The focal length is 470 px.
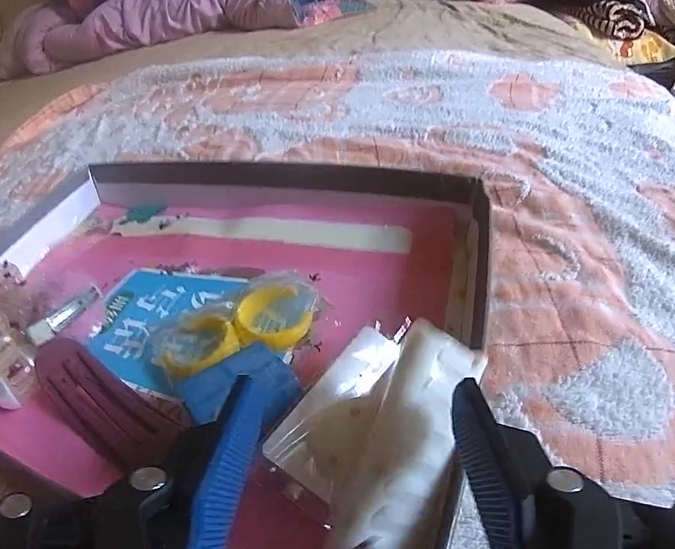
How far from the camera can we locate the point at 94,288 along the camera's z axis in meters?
0.220

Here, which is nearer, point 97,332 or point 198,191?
point 97,332

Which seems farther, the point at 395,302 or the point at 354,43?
the point at 354,43

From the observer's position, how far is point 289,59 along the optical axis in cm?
63.2

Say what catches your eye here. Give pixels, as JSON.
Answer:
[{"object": "clear bag", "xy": [337, 423]}]

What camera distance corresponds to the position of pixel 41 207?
11.49 inches

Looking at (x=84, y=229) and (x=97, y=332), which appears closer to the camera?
(x=97, y=332)

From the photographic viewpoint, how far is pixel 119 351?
214mm

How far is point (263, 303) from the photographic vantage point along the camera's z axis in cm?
21.6

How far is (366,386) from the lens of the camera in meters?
0.167

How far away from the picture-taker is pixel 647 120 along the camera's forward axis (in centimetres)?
42.2

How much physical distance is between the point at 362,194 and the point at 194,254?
0.359ft

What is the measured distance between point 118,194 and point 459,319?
276 mm

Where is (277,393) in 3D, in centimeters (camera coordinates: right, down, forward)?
(-2.2, 4.3, 16.5)

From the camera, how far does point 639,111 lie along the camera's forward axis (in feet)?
1.475

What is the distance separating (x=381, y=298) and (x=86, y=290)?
6.01 inches

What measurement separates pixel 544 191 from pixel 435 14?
3.177 feet

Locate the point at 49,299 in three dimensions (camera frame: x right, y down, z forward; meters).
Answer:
(-0.155, 0.013, 0.218)
